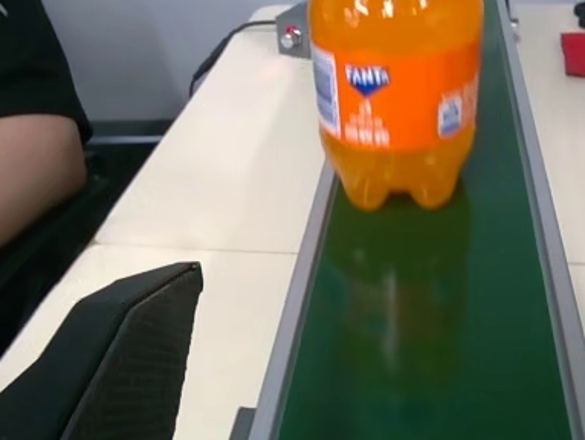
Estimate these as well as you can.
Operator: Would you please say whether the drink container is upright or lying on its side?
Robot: It is upright
Operator: What distance separates the surface at (x=283, y=339) from the surface at (x=6, y=187)? Round it. Tell me briefly.
Robot: Straight line: 36 cm.
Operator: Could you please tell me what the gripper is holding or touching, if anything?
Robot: Nothing that can be seen
Operator: Distance, the dark sleeve seen at (x=6, y=54) to the surface at (x=96, y=237)? Round it. Tell me briefly.
Robot: Close to 22 cm.
Operator: I'd like the distance from the camera to the surface at (x=6, y=187). Round it. Tell me briefly.
Robot: About 47 cm.
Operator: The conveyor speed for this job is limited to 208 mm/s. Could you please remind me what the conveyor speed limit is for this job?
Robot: The conveyor speed limit is 208 mm/s.
Operator: What's the range from the camera to the dark sleeve seen at (x=6, y=54)? Round it. Tell me briefly.
Robot: Looks like 51 cm.
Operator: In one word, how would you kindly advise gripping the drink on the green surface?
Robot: Gently
